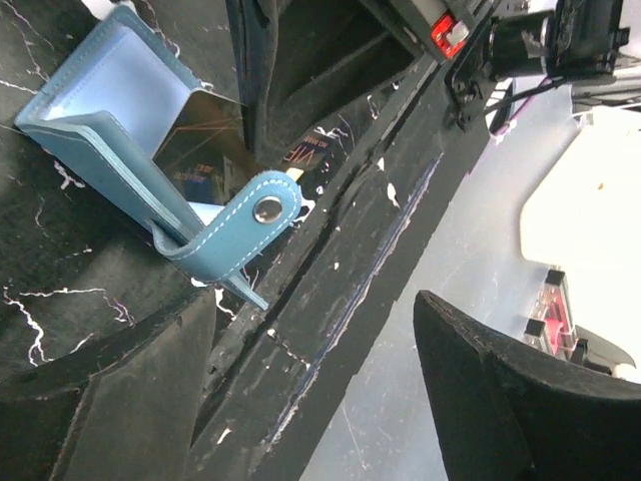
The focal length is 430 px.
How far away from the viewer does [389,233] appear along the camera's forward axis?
399 mm

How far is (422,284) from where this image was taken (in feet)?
1.491

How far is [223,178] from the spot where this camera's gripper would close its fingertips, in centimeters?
7.4

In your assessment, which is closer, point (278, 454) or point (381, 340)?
point (278, 454)

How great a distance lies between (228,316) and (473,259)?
0.361 m

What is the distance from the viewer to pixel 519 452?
0.071m

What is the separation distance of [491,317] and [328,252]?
370 millimetres

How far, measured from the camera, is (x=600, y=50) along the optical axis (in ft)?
1.231

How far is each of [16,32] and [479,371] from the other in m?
0.214

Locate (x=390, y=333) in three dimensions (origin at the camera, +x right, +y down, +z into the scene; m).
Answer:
(0.068, 0.090, 0.422)

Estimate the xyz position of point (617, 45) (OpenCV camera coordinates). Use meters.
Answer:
(0.254, -0.167, 0.369)

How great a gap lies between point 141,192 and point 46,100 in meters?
0.081

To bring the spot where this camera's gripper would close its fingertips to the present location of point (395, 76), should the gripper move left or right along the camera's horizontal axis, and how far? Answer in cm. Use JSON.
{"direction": "right", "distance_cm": 3.1}

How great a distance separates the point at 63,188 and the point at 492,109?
452 millimetres

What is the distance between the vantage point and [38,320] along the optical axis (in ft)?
0.655

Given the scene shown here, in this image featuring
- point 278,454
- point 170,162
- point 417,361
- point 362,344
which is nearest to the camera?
point 170,162

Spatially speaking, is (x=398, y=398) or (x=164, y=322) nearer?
(x=164, y=322)

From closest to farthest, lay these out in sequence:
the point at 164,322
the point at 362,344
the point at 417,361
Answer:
the point at 164,322 < the point at 362,344 < the point at 417,361

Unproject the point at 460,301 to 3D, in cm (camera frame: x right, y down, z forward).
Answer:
(17.1, 7.4, 52.9)

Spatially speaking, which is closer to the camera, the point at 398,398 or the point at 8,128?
the point at 8,128

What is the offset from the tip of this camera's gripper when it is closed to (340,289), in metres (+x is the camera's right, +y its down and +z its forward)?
(0.019, 0.021, 0.212)

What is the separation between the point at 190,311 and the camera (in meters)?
0.121

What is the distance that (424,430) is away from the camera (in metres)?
0.515

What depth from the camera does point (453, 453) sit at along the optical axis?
0.344 feet

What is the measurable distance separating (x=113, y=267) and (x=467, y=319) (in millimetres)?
182

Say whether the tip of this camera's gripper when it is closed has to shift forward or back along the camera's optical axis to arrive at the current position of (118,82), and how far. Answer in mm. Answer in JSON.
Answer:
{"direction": "forward", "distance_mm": 47}

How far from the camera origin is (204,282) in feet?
0.502
